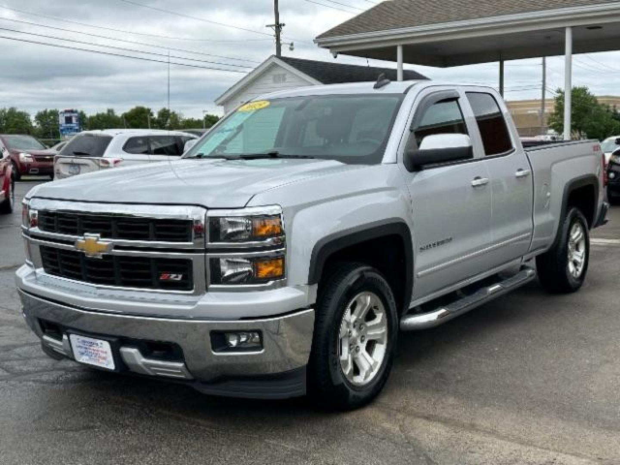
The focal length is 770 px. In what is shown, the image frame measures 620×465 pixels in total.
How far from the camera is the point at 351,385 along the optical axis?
4293 mm

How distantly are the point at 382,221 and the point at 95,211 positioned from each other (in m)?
1.62

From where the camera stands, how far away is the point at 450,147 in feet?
16.0

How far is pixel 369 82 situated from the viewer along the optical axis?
5.89m

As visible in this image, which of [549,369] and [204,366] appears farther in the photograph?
[549,369]

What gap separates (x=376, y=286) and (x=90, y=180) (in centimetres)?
177

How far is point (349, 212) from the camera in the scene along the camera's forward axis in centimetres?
427

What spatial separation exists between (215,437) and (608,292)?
15.7ft

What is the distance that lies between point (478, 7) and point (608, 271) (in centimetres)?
1202

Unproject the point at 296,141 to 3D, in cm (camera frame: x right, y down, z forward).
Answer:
(-9, -64, 535)

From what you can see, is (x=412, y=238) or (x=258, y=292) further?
(x=412, y=238)

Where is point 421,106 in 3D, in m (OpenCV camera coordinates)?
(0.77, -0.88, 5.32)

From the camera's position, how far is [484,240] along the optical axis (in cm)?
565

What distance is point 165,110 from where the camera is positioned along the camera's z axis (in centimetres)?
7650

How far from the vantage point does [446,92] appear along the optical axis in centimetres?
570

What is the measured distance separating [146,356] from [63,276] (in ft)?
2.51

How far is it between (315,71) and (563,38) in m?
8.48

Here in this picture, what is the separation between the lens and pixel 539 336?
5906 mm

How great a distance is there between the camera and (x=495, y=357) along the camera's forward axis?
5398 millimetres

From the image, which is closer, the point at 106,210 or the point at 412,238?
the point at 106,210

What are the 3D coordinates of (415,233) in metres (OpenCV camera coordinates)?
(0.67, 0.01, 4.83)
